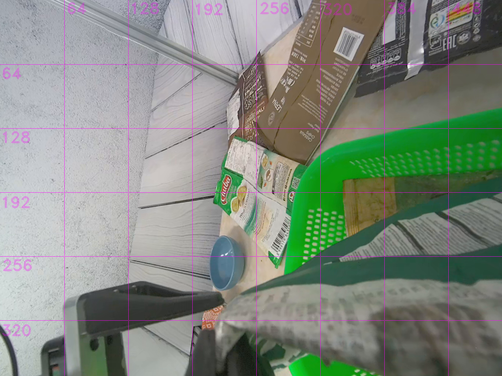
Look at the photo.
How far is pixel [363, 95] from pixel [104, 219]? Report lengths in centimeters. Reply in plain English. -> Straight-line distance, pixel [363, 95] to pixel [104, 219]: 58.0cm.
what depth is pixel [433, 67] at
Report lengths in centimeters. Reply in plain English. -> The depth of pixel [433, 67] is 30.2cm.
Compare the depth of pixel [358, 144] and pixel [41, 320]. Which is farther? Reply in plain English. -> Comparing how far pixel [358, 144] and pixel [41, 320] are from the camera, the farther is pixel [41, 320].
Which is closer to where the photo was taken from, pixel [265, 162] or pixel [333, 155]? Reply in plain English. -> Comparing pixel [265, 162] with pixel [333, 155], the nearer to the camera is pixel [333, 155].
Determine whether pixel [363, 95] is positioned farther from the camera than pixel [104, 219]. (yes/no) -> no
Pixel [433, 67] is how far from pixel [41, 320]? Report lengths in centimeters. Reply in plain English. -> The direct distance between pixel [41, 320] and pixel [433, 67] works out to 78.3cm.
